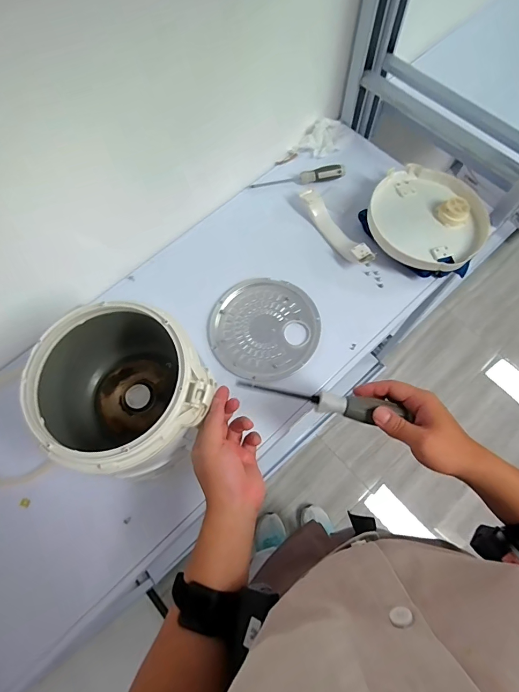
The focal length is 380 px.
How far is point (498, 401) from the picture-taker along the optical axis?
1625mm

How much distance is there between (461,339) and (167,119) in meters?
1.493

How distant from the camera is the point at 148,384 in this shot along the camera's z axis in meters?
0.537

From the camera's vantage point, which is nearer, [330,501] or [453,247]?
[453,247]

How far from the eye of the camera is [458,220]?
0.674 meters

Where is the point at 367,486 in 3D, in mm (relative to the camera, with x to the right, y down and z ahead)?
(421, 549, 1468)

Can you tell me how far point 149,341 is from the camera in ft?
1.966

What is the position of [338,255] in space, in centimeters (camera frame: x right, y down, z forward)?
(14.7, -16.9, 69.8)

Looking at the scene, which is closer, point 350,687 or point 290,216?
point 350,687

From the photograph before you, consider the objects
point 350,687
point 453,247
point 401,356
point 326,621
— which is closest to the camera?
point 350,687

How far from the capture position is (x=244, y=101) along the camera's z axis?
2.480 ft

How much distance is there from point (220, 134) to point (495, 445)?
1590mm

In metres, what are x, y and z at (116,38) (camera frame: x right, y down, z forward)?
(-0.259, -0.555, 0.681)

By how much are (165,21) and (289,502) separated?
1.465m

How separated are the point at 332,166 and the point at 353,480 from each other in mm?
1173

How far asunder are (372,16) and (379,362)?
1.116 m

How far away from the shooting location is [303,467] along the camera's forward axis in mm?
1506

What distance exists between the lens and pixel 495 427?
5.177ft

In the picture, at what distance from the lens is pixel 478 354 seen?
65.63 inches

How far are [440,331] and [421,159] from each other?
3.013 ft

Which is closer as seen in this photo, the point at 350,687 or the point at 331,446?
the point at 350,687

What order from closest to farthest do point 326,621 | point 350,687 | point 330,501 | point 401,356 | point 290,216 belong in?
point 350,687, point 326,621, point 290,216, point 330,501, point 401,356

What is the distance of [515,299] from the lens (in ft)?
5.753
